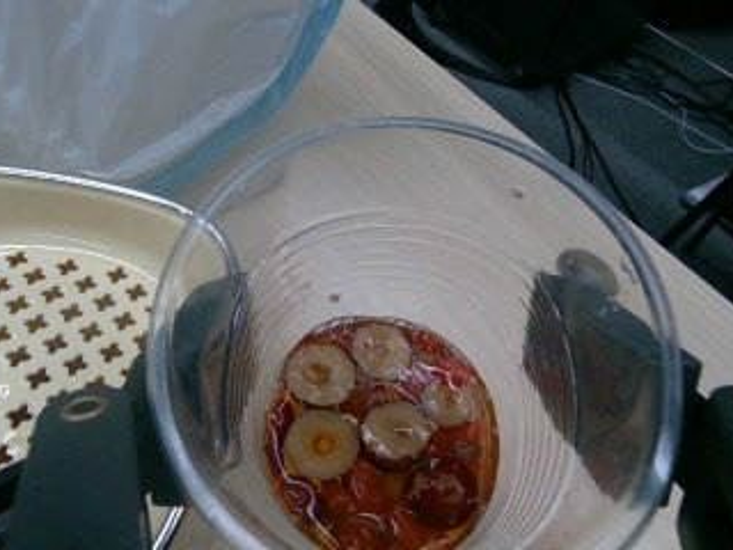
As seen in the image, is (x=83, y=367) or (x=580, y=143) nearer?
(x=83, y=367)

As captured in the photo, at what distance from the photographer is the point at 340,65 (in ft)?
1.594

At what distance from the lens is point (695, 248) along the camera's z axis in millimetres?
1464

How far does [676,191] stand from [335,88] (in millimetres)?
1527

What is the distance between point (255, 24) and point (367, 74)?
281 mm

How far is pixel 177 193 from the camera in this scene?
11.81 inches

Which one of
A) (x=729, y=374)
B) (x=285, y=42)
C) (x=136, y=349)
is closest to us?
(x=136, y=349)

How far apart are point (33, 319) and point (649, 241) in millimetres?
431

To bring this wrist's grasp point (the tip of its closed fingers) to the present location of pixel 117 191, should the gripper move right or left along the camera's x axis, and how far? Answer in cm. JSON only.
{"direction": "left", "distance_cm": 9.5}

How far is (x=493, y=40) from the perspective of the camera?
1697 millimetres

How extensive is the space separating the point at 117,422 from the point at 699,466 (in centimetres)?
7.9

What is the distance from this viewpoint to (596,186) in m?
1.534

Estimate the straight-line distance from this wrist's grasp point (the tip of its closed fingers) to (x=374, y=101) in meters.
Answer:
0.387

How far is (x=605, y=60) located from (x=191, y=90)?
2176 mm

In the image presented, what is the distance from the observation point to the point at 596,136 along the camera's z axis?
1703 millimetres

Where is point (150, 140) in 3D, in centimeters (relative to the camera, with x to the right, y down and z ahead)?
(-11.0, -6.8, 24.9)

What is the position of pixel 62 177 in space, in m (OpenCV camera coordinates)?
(-0.110, -0.035, 0.176)

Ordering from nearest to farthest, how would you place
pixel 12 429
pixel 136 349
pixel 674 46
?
pixel 12 429 < pixel 136 349 < pixel 674 46

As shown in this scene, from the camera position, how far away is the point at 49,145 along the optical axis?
9.12 inches

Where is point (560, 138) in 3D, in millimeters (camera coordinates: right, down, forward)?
(632, -447, 1649)

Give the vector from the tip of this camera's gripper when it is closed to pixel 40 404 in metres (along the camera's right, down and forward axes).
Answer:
(-0.107, 0.034, 0.039)

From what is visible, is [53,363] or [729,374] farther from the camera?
[729,374]

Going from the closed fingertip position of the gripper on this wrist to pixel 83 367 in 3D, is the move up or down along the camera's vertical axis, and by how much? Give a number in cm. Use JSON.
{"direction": "down", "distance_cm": 2.4}

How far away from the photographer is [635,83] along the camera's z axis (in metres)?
1.949

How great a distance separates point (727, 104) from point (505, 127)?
199.9cm

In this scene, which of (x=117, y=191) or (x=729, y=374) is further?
(x=729, y=374)

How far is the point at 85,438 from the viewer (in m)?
0.061
